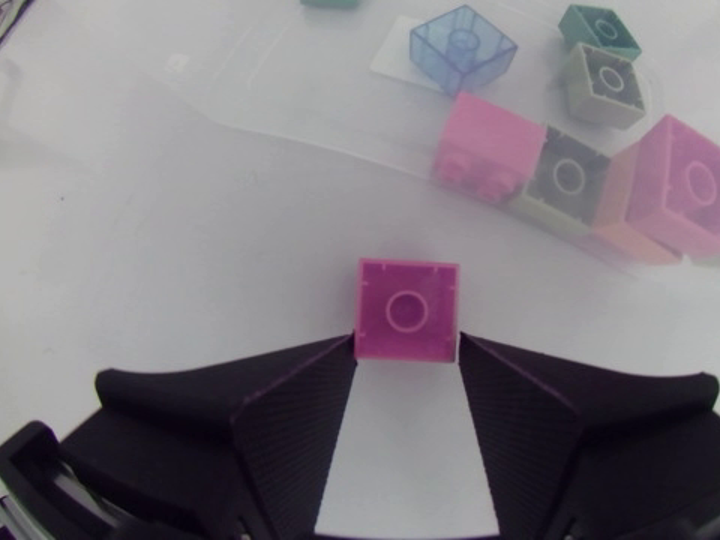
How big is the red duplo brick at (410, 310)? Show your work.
True size ~ 3.8 cm
Endpoints: (358, 308), (457, 313)
Apparent size = sqrt((457 - 358)**2 + (313 - 308)**2) = 99 px
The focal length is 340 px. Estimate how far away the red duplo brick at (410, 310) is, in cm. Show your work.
Distance = focal length * true size / apparent size = 340 * 3.8 / 99 = 13.1 cm
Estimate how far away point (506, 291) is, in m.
0.128
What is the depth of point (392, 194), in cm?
13.0
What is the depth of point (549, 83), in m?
0.142
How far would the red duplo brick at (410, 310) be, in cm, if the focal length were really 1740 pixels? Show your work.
Distance = focal length * true size / apparent size = 1740 * 3.8 / 99 = 66.8 cm
